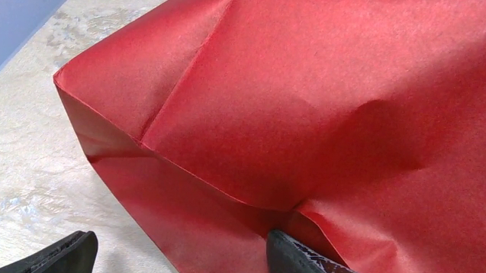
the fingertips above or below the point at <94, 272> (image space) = above
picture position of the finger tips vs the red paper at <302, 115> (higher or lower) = lower
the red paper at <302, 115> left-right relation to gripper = right
